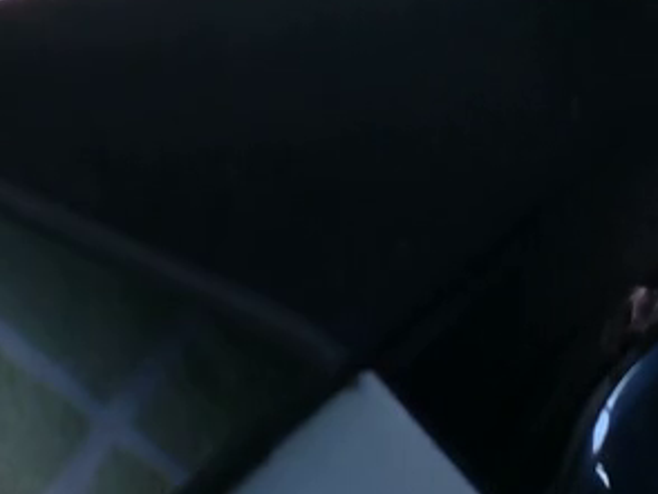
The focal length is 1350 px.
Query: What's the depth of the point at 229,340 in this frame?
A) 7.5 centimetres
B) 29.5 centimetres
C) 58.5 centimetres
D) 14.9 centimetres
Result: D) 14.9 centimetres
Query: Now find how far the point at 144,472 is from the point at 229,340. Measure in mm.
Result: 22 millimetres
